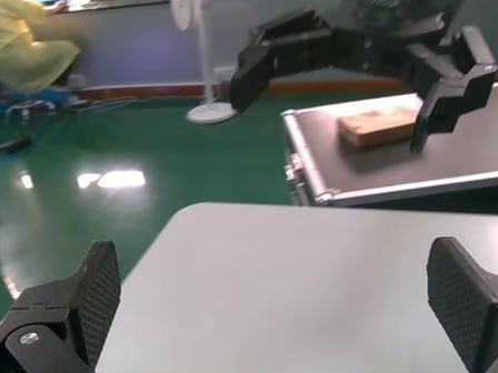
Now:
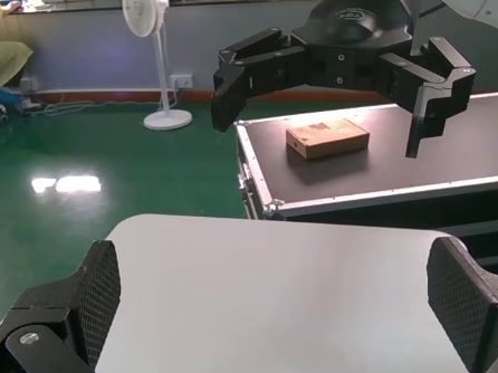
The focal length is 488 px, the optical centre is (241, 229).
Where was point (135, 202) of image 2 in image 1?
[183, 195]
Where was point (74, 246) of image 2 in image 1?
[122, 239]
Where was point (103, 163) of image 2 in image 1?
[148, 157]
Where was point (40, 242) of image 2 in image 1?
[90, 236]
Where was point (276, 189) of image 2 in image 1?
[328, 179]
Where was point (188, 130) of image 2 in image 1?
[232, 122]
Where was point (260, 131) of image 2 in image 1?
[310, 120]
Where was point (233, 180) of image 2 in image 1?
[281, 171]
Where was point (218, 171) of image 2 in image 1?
[266, 162]
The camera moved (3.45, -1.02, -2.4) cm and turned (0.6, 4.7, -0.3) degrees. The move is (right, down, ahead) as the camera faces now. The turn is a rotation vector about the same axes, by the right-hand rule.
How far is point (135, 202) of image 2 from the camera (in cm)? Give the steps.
Same point in image 1: (183, 195)
Lens distortion: small
Without the rotation = (183, 195) rotated by (-0.6, -4.7, 0.3) degrees = (142, 199)
Shift in x = 142 − 135 = 7 px, too small to triangulate
Depth by eye ≈ 262.1 cm
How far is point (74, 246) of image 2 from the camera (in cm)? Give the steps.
Same point in image 1: (122, 239)
Lens distortion: small
Without the rotation = (122, 239) rotated by (-0.6, -4.7, 0.3) degrees = (79, 244)
Shift in x = 79 − 74 = 5 px, too small to triangulate
Depth by eye ≈ 228.2 cm
